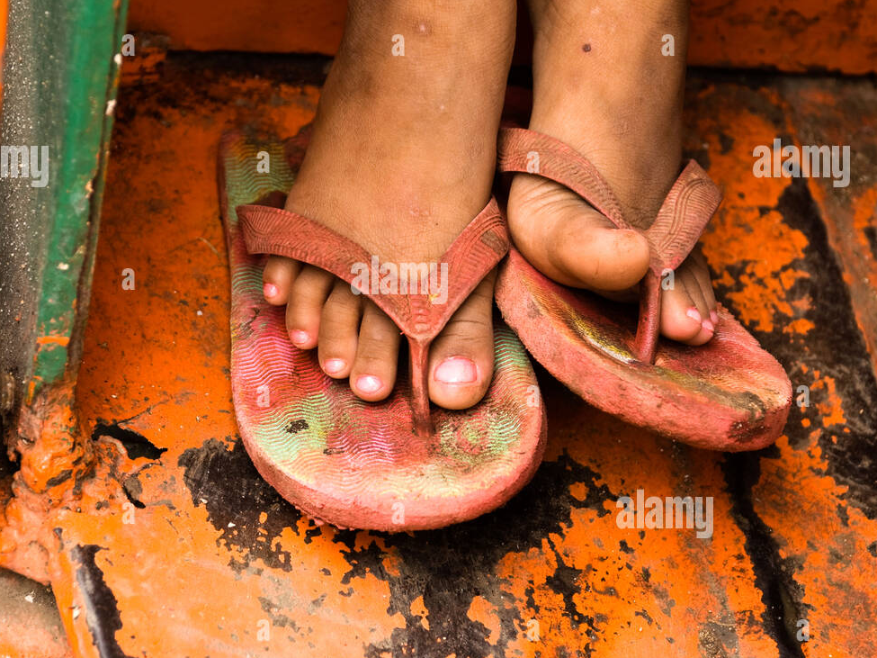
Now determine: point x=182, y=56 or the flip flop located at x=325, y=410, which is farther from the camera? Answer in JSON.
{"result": "point x=182, y=56"}
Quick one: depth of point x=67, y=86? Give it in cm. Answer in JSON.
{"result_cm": 38.7}
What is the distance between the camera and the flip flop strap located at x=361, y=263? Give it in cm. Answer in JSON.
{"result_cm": 48.2}
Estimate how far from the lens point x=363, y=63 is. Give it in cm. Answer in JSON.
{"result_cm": 49.6}
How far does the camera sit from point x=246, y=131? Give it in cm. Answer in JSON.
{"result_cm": 56.6}
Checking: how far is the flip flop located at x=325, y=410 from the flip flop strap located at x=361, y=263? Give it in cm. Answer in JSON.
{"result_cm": 4.6}
